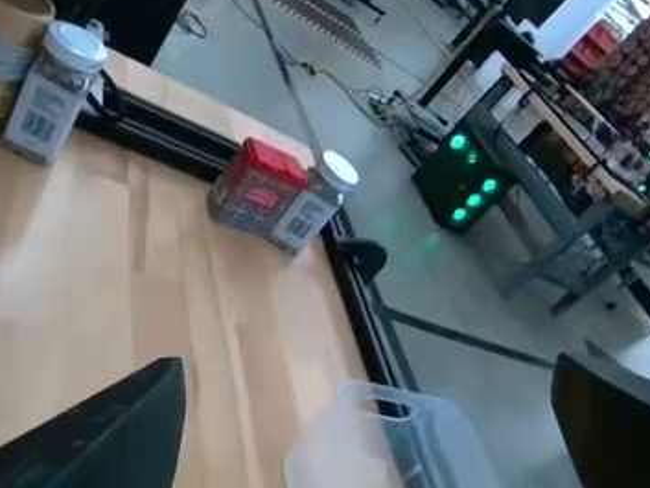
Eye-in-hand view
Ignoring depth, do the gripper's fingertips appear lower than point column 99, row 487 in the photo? No.
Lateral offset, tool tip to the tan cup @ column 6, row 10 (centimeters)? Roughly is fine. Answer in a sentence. The side-to-side move that centers the gripper on the tan cup @ column 6, row 10 is 22 centimeters to the left.
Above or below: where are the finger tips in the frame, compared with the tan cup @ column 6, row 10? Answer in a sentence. The finger tips appear below the tan cup @ column 6, row 10 in the frame.
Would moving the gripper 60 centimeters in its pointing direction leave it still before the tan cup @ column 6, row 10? no
